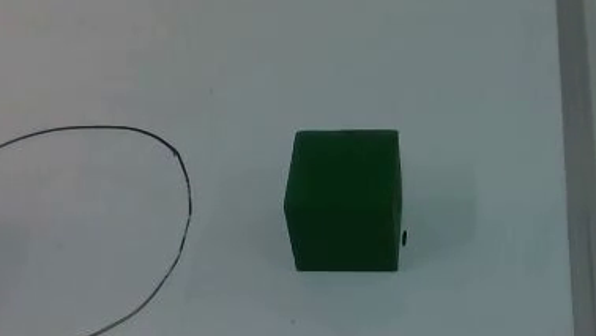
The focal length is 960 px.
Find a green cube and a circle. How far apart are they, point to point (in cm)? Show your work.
Green cube: pixel (342, 190), depth: about 42.6 cm
Circle: pixel (55, 232), depth: about 48.8 cm
Difference in the image plane: about 15.1 cm
Depth difference = 48.8 - 42.6 = 6.2 cm
Straight-line distance = sqrt(difference in the image plane^2 + depth difference^2) = sqrt(15.1^2 + 6.2^2) = 16.3 cm
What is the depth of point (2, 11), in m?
0.609
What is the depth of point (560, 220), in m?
0.475
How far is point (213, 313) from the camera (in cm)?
45.0
